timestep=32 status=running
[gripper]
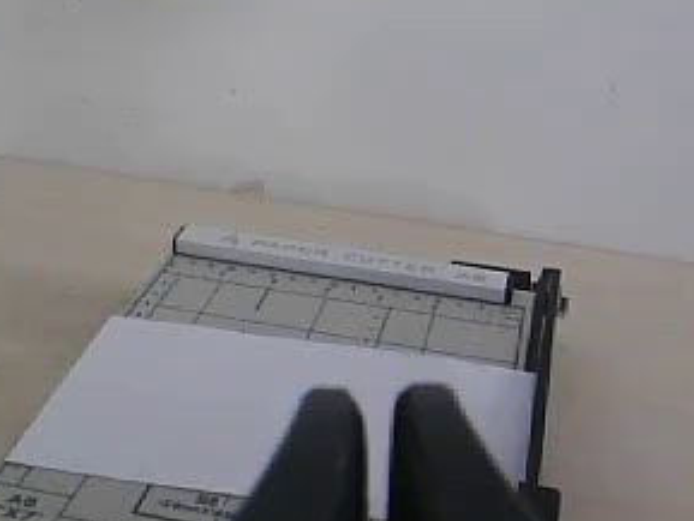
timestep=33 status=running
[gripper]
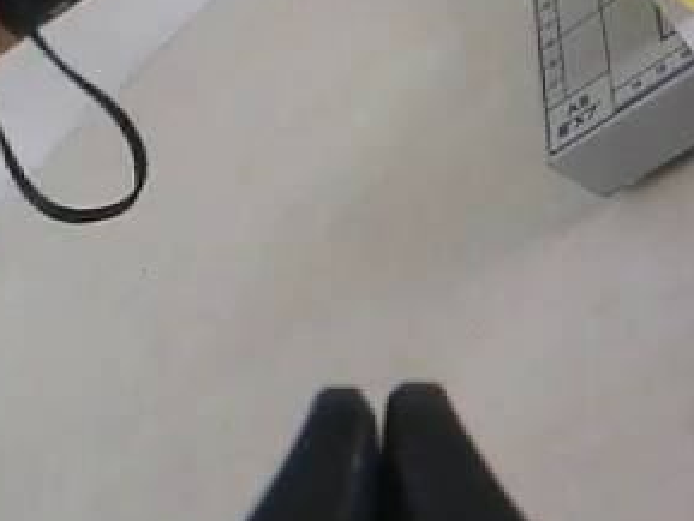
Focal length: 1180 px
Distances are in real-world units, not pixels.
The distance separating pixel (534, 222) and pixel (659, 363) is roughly 10 centimeters.
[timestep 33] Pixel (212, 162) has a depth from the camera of 75 centimeters.
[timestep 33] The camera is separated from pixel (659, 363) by 39 centimeters.
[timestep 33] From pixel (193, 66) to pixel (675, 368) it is 55 centimeters.
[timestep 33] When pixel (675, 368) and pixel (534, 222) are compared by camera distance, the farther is pixel (534, 222).
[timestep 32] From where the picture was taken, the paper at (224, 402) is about 47 centimeters away.
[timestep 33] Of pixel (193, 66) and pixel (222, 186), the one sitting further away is pixel (193, 66).
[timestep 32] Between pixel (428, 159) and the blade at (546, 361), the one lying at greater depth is pixel (428, 159).
